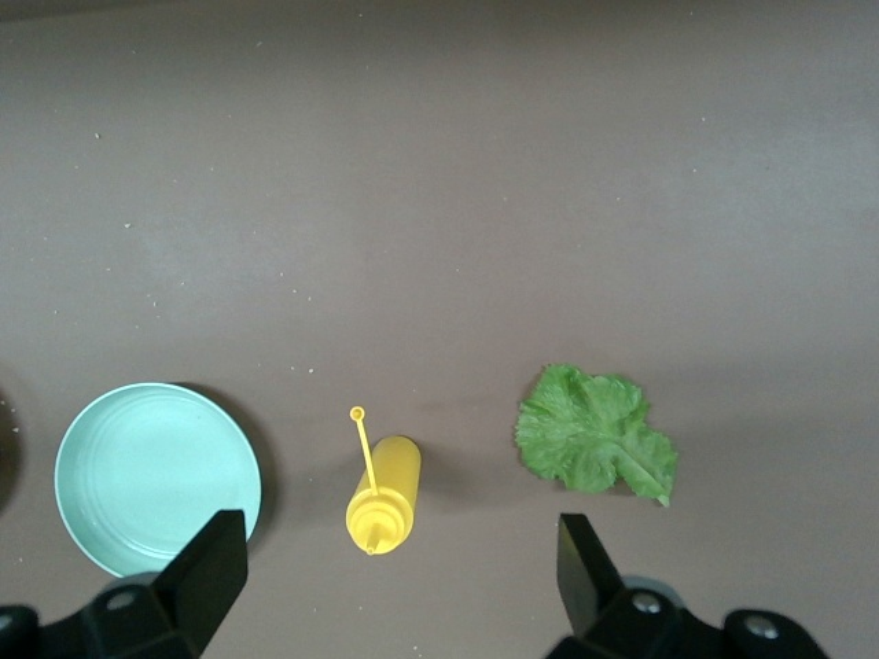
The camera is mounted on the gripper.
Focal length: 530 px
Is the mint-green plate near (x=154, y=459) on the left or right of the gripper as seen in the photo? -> I'd say left.
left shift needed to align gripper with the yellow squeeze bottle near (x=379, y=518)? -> Yes.
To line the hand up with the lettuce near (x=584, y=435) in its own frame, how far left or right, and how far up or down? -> The alignment correction needed for the lettuce near (x=584, y=435) in the gripper's own frame is 14.5 centimetres right and 7.4 centimetres down.
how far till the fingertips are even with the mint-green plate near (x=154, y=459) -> About 34.5 centimetres.
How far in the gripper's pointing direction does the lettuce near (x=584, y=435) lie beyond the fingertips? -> Around 32.0 centimetres to go.
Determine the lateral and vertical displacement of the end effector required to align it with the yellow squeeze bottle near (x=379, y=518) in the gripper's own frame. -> Shift 3.0 centimetres left and 8.9 centimetres down.
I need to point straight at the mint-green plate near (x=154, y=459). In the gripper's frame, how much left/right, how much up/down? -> It's 26.8 centimetres left and 10.6 centimetres down in the gripper's frame.
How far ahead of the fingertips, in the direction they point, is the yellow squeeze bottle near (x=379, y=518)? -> Around 18.6 centimetres to go.
